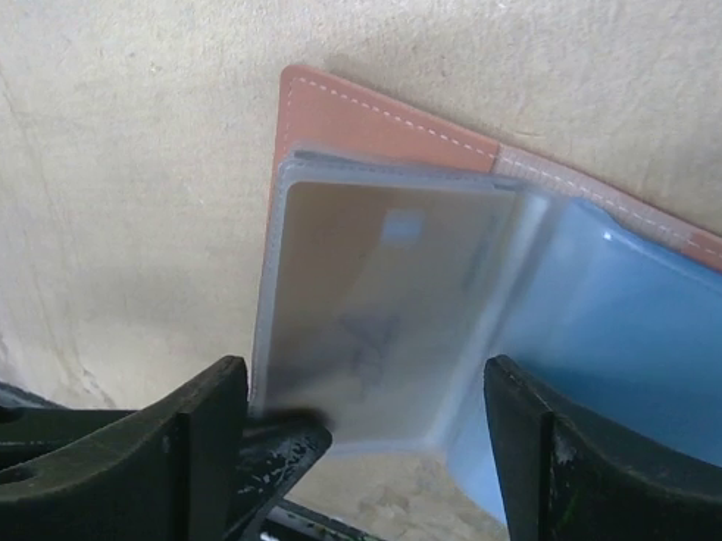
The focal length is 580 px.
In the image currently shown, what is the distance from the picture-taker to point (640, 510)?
6.3 cm

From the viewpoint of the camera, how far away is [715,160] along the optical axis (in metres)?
0.109

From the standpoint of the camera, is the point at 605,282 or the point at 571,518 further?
the point at 605,282

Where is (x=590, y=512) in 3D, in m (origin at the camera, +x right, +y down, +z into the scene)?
(0.032, 0.034, 0.077)

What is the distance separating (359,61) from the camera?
0.476 feet

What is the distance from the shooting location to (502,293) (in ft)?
0.476

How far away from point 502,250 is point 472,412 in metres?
0.054

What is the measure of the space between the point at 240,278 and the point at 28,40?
0.122 m

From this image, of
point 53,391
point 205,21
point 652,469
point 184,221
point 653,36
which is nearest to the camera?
point 652,469

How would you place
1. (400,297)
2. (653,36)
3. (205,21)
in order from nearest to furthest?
(653,36) → (400,297) → (205,21)

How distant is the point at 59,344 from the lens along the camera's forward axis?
12.92 inches

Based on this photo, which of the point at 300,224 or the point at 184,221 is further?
the point at 184,221

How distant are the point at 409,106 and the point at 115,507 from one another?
0.354 ft

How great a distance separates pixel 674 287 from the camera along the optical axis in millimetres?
116

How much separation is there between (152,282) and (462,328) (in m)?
0.145

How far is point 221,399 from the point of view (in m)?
0.122

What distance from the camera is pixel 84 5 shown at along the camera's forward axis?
0.195m

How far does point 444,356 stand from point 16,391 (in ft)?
1.233

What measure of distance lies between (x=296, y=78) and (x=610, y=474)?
12.5 cm

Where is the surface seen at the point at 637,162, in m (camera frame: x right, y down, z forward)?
(0.056, -0.022, 0.117)

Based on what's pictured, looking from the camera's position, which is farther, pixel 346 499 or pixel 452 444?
pixel 346 499

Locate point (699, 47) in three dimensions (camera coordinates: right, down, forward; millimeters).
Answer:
(61, -40, 104)

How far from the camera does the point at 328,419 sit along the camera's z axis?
16.8cm
